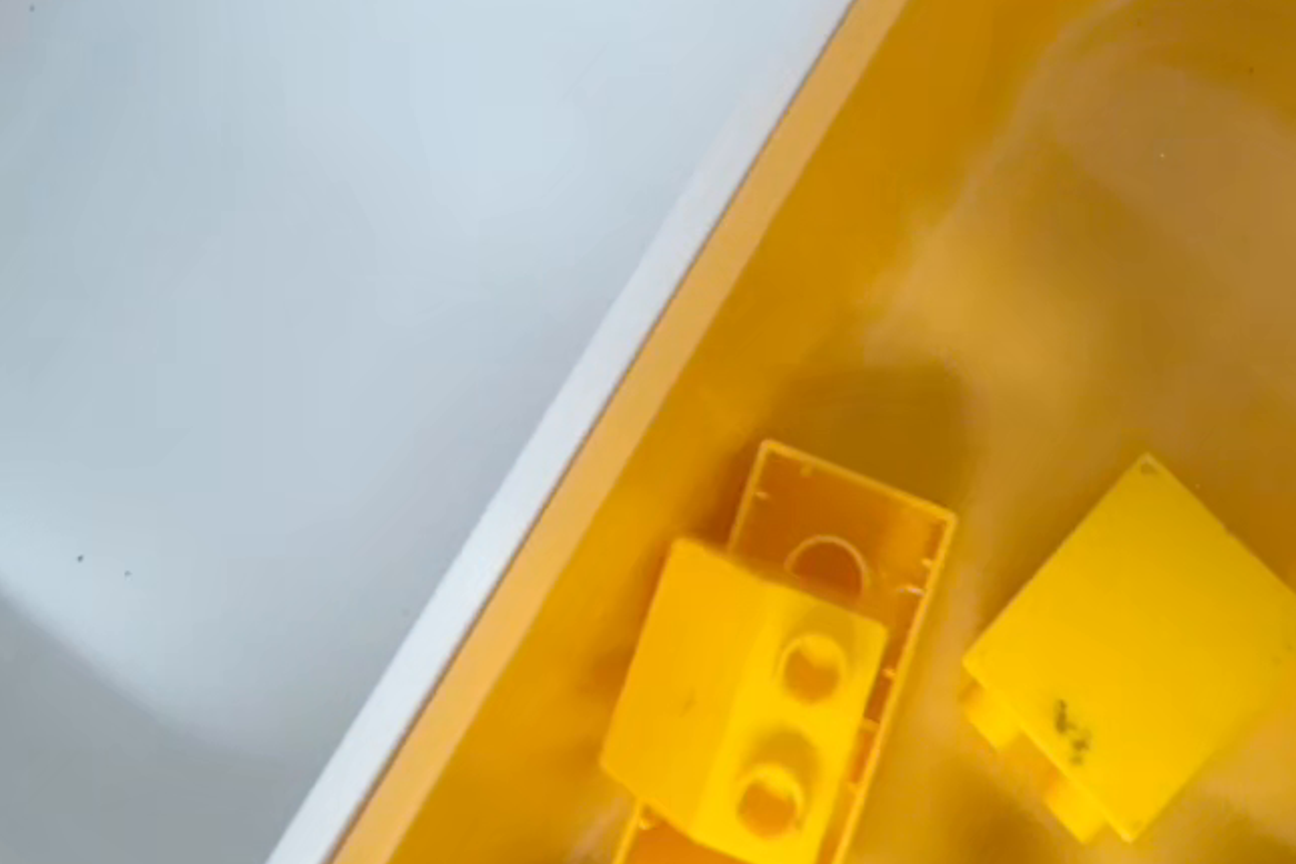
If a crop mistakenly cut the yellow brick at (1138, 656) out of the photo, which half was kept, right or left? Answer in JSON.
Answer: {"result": "left"}
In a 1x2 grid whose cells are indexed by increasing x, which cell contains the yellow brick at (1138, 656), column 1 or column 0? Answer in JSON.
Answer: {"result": "column 1"}
